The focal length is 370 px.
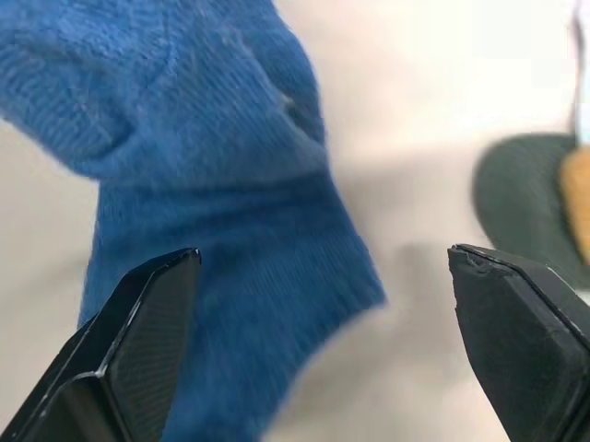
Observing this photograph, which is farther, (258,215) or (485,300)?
(258,215)

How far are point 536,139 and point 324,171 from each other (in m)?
0.117

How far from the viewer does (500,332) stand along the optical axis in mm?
73

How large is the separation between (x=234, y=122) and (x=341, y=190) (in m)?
0.064

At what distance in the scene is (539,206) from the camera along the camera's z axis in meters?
0.145

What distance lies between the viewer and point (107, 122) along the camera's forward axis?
0.262 feet

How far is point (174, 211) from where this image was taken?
10.5cm

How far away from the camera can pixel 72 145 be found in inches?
3.29

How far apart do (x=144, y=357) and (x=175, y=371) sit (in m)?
0.016

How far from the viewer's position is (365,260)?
0.117 meters

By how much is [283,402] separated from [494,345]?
0.193 feet

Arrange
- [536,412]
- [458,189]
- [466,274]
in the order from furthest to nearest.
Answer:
[458,189]
[466,274]
[536,412]

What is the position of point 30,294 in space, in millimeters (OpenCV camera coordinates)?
(-81, 23, 113)

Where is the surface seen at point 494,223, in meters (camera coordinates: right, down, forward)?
(0.083, 0.001, 0.146)

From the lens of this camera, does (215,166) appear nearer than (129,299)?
No

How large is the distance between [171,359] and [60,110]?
5.8cm

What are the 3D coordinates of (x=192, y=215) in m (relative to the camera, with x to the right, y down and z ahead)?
(-0.029, -0.002, 0.106)

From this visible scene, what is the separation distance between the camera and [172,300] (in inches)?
3.20

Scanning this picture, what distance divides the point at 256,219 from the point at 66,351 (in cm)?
6.1

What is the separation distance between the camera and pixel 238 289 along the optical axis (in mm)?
106

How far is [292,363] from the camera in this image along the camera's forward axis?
0.339 ft

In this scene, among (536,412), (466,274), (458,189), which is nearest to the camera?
(536,412)
